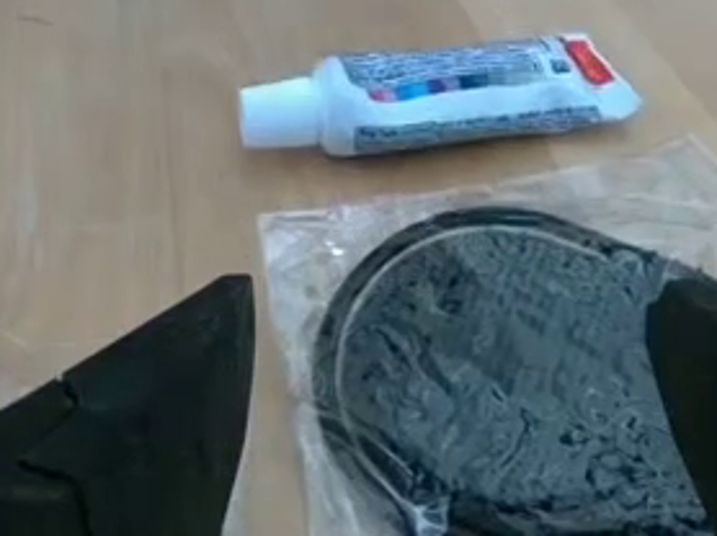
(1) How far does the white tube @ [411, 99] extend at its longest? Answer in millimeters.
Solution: 101
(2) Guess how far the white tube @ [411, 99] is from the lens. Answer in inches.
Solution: 8.1
